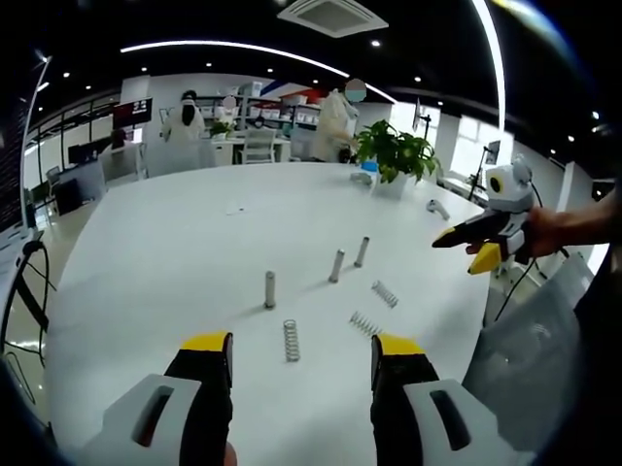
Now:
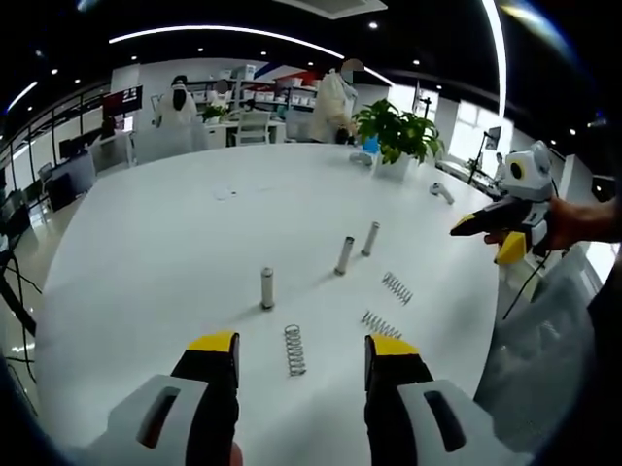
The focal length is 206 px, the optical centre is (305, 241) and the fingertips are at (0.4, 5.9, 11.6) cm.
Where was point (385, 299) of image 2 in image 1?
[373, 303]
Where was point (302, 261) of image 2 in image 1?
[300, 270]
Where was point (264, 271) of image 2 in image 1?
[268, 273]
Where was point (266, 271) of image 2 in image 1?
[269, 273]
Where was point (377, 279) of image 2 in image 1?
[367, 286]
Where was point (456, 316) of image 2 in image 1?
[444, 321]
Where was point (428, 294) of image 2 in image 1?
[417, 301]
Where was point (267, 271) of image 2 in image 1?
[270, 274]
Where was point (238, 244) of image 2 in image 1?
[244, 253]
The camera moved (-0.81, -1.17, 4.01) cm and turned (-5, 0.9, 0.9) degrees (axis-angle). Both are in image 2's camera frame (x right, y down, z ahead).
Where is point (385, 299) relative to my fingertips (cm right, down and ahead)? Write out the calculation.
In image 1: (373, 303)
Lens distortion: small
With the camera's turn undone = (373, 303) rotated by (5, -0.9, -0.9) degrees = (369, 283)
Disparity in x = 369 − 385 = -16 px
Pixels from centre = 369 − 305 = 64 px
Depth = (focal length × move right − pixels from centre × move ahead) / disparity = (206 × (-0.81) − 64 × 4.01) / (-16) = (-166.86 − 256.64) / (-16) = -423.5 / (-16) = 26.5 cm
Right of the camera ≈ 11.2 cm
Down from the camera ≈ 8.1 cm
Offset = (right, down, depth) − fingertips = (11.2, 8.1, 26.5) − (0.4, 5.9, 11.6) = (10.8, 2.2, 14.9) cm
Between the fingers? no
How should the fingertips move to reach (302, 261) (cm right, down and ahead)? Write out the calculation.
In image 1: (300, 270)
Lens distortion: small
With the camera's turn undone = (300, 270) rotated by (5, -0.9, -0.9) degrees = (297, 252)
Disparity in y = 252 − 261 = -9 px, too small to triangulate
Estimated depth ≈ 30.1 cm
Right of the camera = (x − centre x) × depth / focal length = (302 − 305) × 30.1 / 206 = -0.4 cm
Down from the camera = (y − centre y) × depth / focal length = (261 − 241) × 30.1 / 206 = 2.9 cm
Offset = (right, down, depth) − fingertips = (-0.4, 2.9, 30.1) − (0.4, 5.9, 11.6) = (-0.8, -3.0, 18.5) cm
Between the fingers? no
